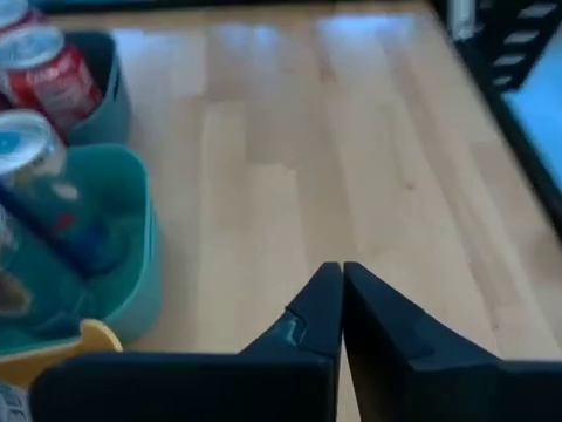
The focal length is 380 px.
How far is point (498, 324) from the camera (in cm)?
30.4
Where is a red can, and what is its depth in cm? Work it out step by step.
Location: (45, 81)
Opposite edges: (14, 103), (75, 47)
Size in the image = sqrt((75 - 14)**2 + (103 - 47)**2) = 83 px
Physical size ~ 6.5 cm
Depth = focal length * physical size / size in the image = 380 * 6.5 / 83 = 29.8 cm
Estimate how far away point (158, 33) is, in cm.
51.9
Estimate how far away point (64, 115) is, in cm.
31.1
